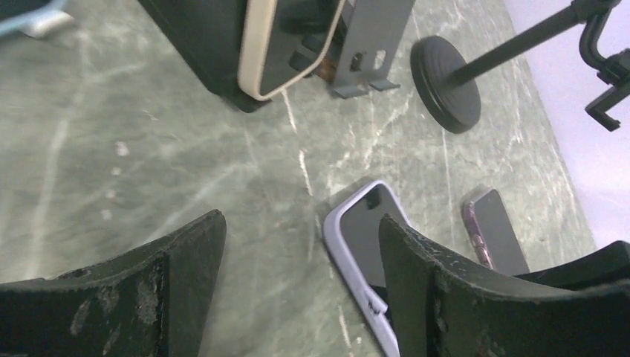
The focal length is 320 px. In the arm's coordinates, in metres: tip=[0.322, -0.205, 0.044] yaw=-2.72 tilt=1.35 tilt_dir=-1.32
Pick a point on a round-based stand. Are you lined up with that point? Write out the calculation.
Round-based stand: at (442, 85)
Where the gripper would land if it went straight down: (262, 233)
Error right in the image: about 0.178 m
Error up in the image: about 0.175 m
Image right, in the arm's axes = (cos(yaw), sin(yaw)) = (cos(-2.72), sin(-2.72)) = (-0.912, -0.409)
Image up, in the arm's axes = (-sin(yaw), cos(yaw)) = (0.409, -0.912)
Move = error right * image right + error up * image up = 0.178 * (-0.912, -0.409) + 0.175 * (0.409, -0.912) = (-0.091, -0.232) m
Target = tip + move = (0.322, -0.205) + (-0.091, -0.232) = (0.231, -0.437) m
Length of the move = sqrt((-0.091)^2 + (-0.232)^2) = 0.249 m
Lined up (within 0.02 m)? 0.249 >= 0.02, so no
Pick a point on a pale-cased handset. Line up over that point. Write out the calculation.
Pale-cased handset: at (357, 231)
Where the gripper would land if it went straight down: (262, 233)
Error right in the image: about 0.061 m
Error up in the image: about 0.008 m
Image right, in the arm's axes = (cos(yaw), sin(yaw)) = (cos(-2.72), sin(-2.72)) = (-0.912, -0.409)
Image up, in the arm's axes = (-sin(yaw), cos(yaw)) = (0.409, -0.912)
Move = error right * image right + error up * image up = 0.061 * (-0.912, -0.409) + 0.008 * (0.409, -0.912) = (-0.052, -0.032) m
Target = tip + move = (0.322, -0.205) + (-0.052, -0.032) = (0.270, -0.237) m
Length of the move = sqrt((-0.052)^2 + (-0.032)^2) = 0.061 m
Lined up already (within 0.02 m)? 0.061 >= 0.02, so no
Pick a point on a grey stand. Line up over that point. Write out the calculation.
Grey stand: at (367, 44)
Where the gripper would land if it went straight down: (262, 233)
Error right in the image: about 0.052 m
Error up in the image: about 0.137 m
Image right, in the arm's axes = (cos(yaw), sin(yaw)) = (cos(-2.72), sin(-2.72)) = (-0.912, -0.409)
Image up, in the arm's axes = (-sin(yaw), cos(yaw)) = (0.409, -0.912)
Move = error right * image right + error up * image up = 0.052 * (-0.912, -0.409) + 0.137 * (0.409, -0.912) = (0.009, -0.146) m
Target = tip + move = (0.322, -0.205) + (0.009, -0.146) = (0.331, -0.351) m
Length of the move = sqrt(0.009^2 + (-0.146)^2) = 0.146 m
Lined up already (within 0.02 m)? 0.146 >= 0.02, so no
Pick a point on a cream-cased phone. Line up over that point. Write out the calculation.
Cream-cased phone: at (286, 44)
Where the gripper would land if it went straight down: (262, 233)
Error right in the image: about -0.022 m (measured in the arm's xy plane; from this camera angle, the point appears right of the landing spot)
Error up in the image: about 0.080 m
Image right, in the arm's axes = (cos(yaw), sin(yaw)) = (cos(-2.72), sin(-2.72)) = (-0.912, -0.409)
Image up, in the arm's axes = (-sin(yaw), cos(yaw)) = (0.409, -0.912)
Move = error right * image right + error up * image up = -0.022 * (-0.912, -0.409) + 0.080 * (0.409, -0.912) = (0.053, -0.064) m
Target = tip + move = (0.322, -0.205) + (0.053, -0.064) = (0.375, -0.269) m
Length of the move = sqrt(0.053^2 + (-0.064)^2) = 0.083 m
Lined up already (within 0.02 m)? 0.083 >= 0.02, so no
